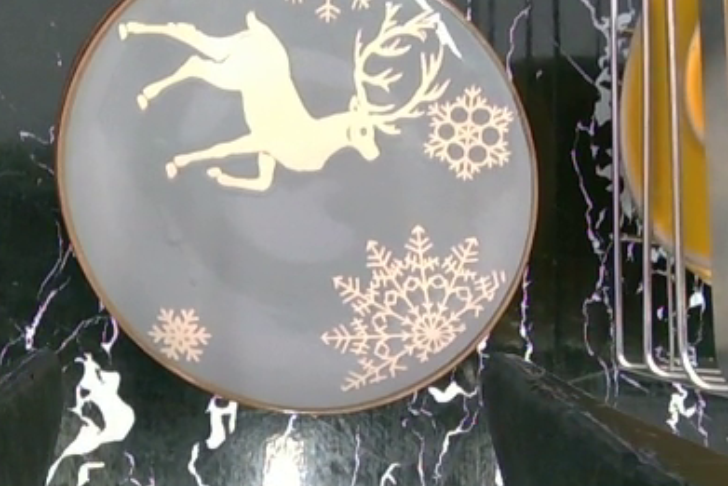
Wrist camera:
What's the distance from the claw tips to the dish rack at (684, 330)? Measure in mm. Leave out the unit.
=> 213
